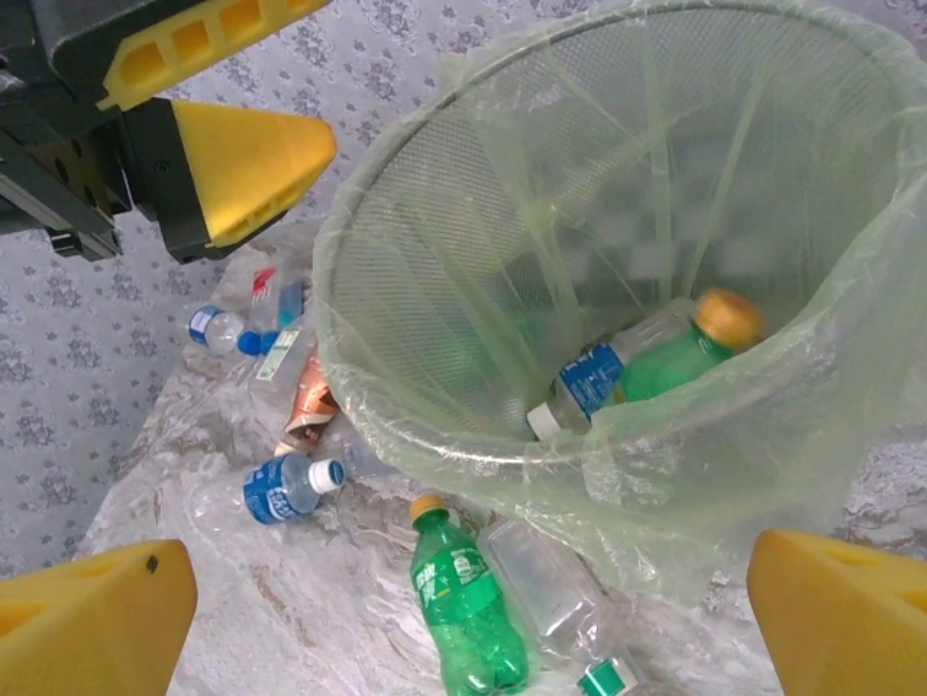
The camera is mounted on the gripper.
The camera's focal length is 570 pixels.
- Say whether the orange cap at (x=426, y=503) is left of the gripper.
- yep
- Say whether the blue label at (x=590, y=377) is left of the gripper.
- nope
- Say whether the green bottle at (x=484, y=659) is left of the gripper.
- nope
